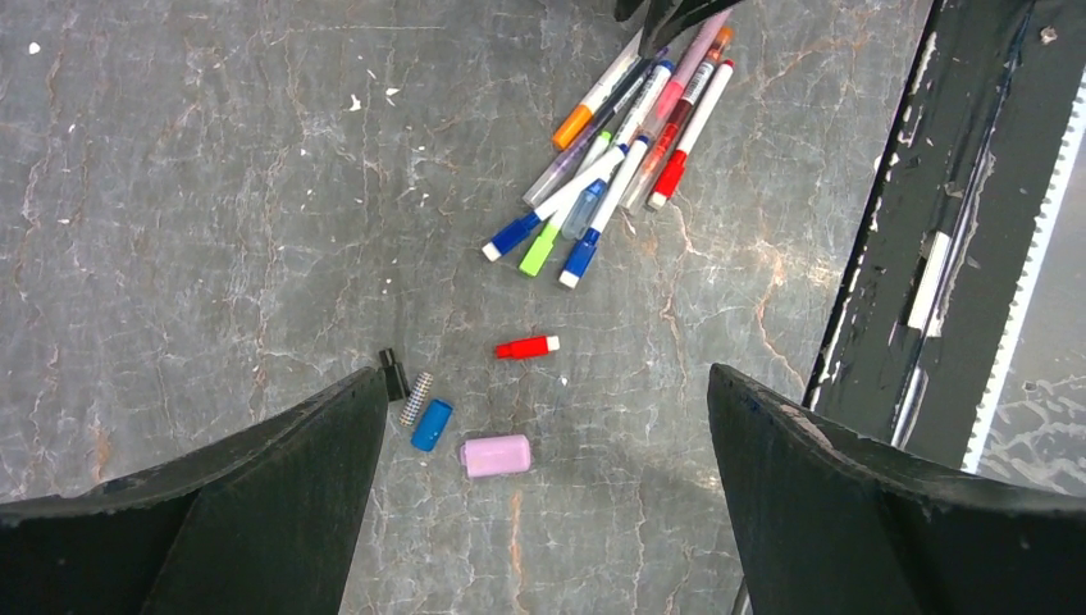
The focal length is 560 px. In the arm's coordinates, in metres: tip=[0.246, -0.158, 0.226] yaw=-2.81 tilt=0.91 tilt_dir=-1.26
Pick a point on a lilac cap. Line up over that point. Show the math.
Lilac cap: pixel (492, 455)
Spot straight below the gripper: (540, 348)
Error right in the picture ≈ -0.030 m
Error up in the picture ≈ -0.067 m
Picture right, in the arm's axes = (cos(yaw), sin(yaw)) = (cos(-2.81), sin(-2.81)) = (-0.946, -0.326)
Picture up, in the arm's axes = (-sin(yaw), cos(yaw)) = (0.326, -0.946)
Move = error right * picture right + error up * picture up = -0.030 * (-0.946, -0.326) + (-0.067) * (0.326, -0.946) = (0.007, 0.073) m
New position = tip + move = (0.246, -0.158) + (0.007, 0.073) = (0.253, -0.085) m
Length of the move = sqrt(0.007^2 + 0.073^2) = 0.073 m
Lined up already (within 0.02 m)? 0.073 >= 0.02, so no
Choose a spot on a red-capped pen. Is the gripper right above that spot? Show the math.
Red-capped pen: pixel (672, 172)
Spot straight below the gripper: (540, 348)
Error right in the picture ≈ 0.087 m
Error up in the picture ≈ 0.114 m
Picture right, in the arm's axes = (cos(yaw), sin(yaw)) = (cos(-2.81), sin(-2.81)) = (-0.946, -0.326)
Picture up, in the arm's axes = (-sin(yaw), cos(yaw)) = (0.326, -0.946)
Move = error right * picture right + error up * picture up = 0.087 * (-0.946, -0.326) + 0.114 * (0.326, -0.946) = (-0.045, -0.136) m
New position = tip + move = (0.246, -0.158) + (-0.045, -0.136) = (0.201, -0.294) m
Length of the move = sqrt((-0.045)^2 + (-0.136)^2) = 0.143 m
Lined up (within 0.02 m)? 0.143 >= 0.02, so no
